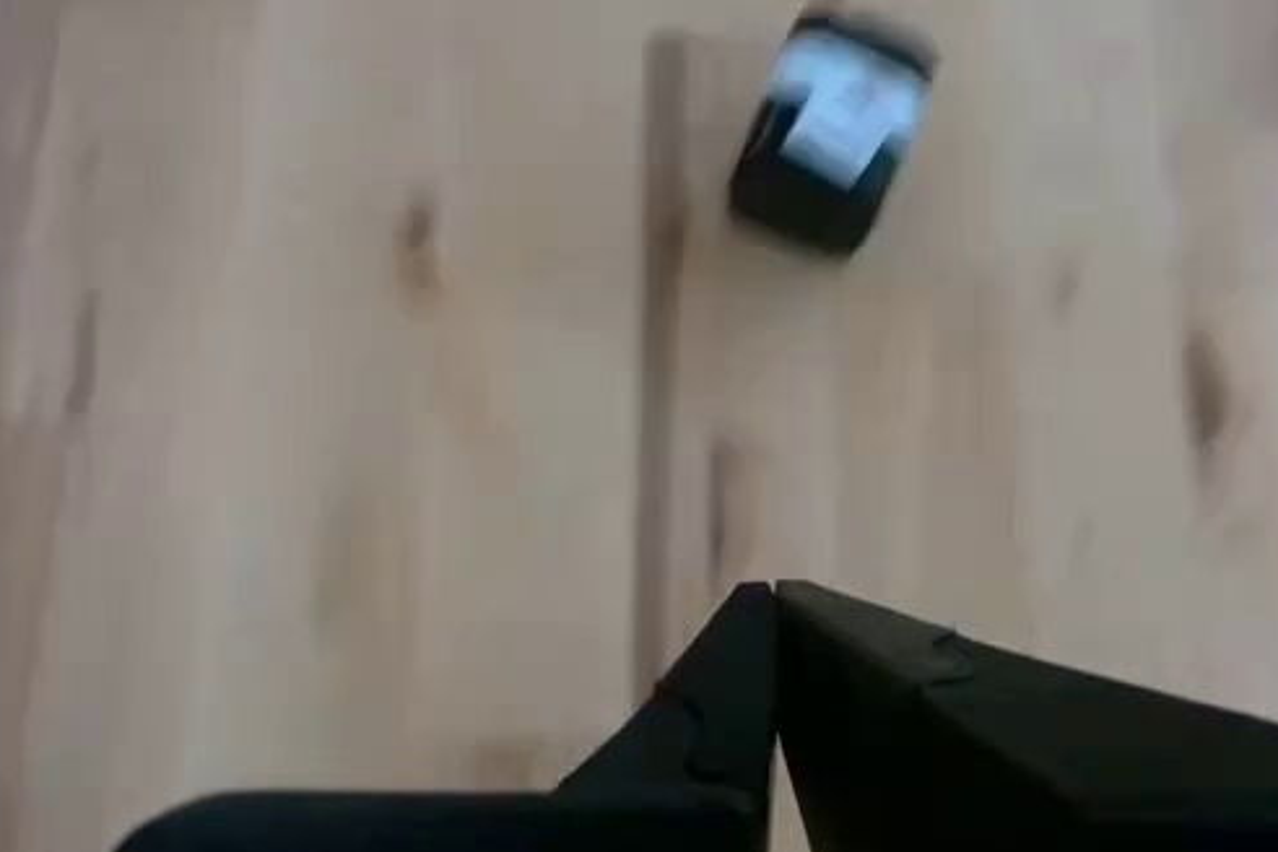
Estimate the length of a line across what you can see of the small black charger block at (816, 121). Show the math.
Physical span ≈ 3.1 cm
Edge pixels: (764, 100), (904, 156)
Span in the image = √((904 − 764)² + (156 − 100)²) = 151 px
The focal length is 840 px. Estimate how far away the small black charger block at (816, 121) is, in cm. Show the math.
Depth = focal length × physical span / span in the image = 840 × 3.1 / 151 = 17.2 cm
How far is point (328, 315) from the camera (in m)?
0.186
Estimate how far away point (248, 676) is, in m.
0.169
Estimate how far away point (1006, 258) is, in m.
0.207
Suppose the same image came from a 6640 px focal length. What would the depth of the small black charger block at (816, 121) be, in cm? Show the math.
Depth = focal length × physical span / span in the image = 6640 × 3.1 / 151 = 136.3 cm
